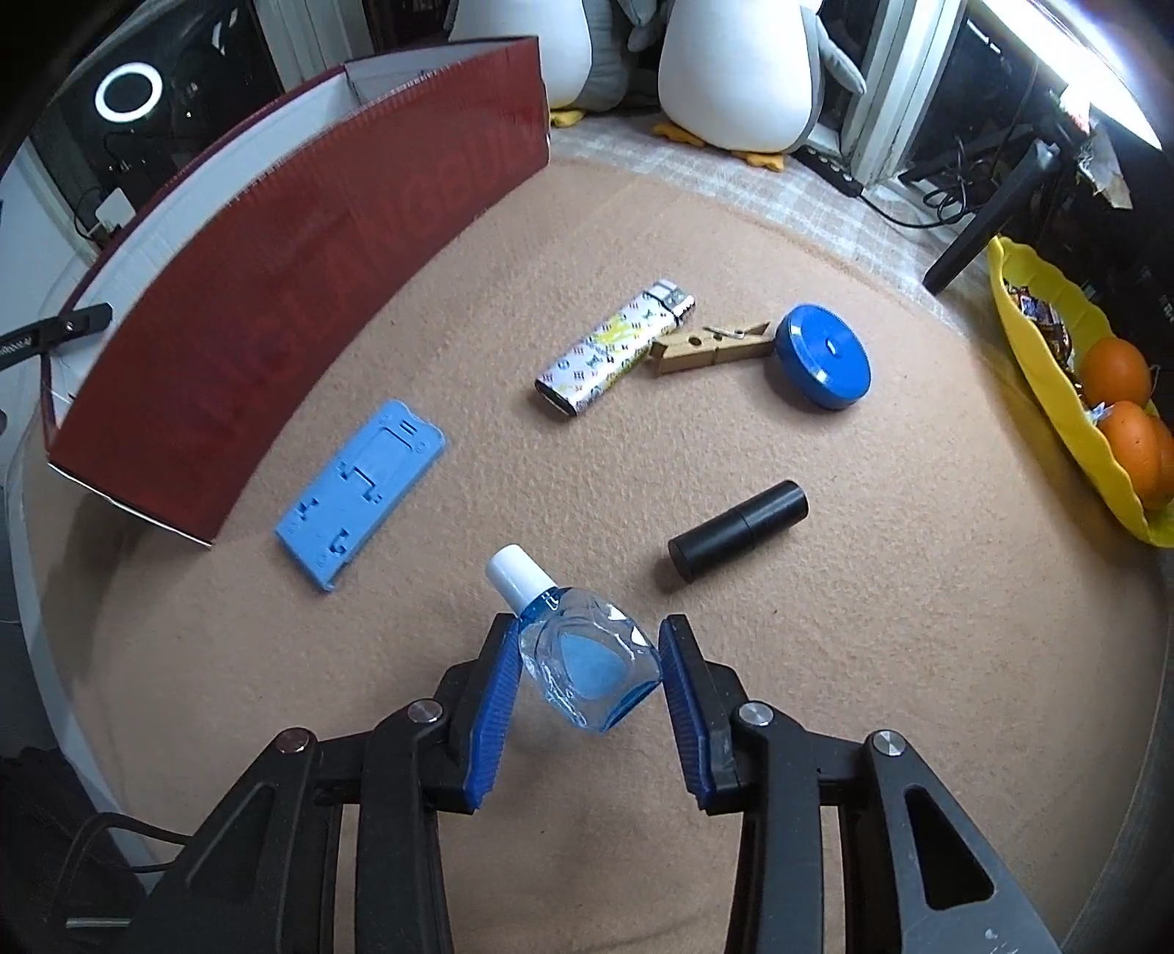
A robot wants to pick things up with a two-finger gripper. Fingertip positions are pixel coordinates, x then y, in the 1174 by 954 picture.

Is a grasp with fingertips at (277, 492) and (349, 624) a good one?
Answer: Yes

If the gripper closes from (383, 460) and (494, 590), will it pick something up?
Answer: No

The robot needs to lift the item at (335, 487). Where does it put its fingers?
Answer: [[315, 466], [398, 534]]

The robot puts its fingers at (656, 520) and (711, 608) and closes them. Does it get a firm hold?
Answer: Yes

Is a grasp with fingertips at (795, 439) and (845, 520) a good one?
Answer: No

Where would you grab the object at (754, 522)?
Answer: [[710, 489], [763, 580]]

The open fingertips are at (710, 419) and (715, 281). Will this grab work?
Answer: Yes

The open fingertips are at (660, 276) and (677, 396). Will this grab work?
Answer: Yes

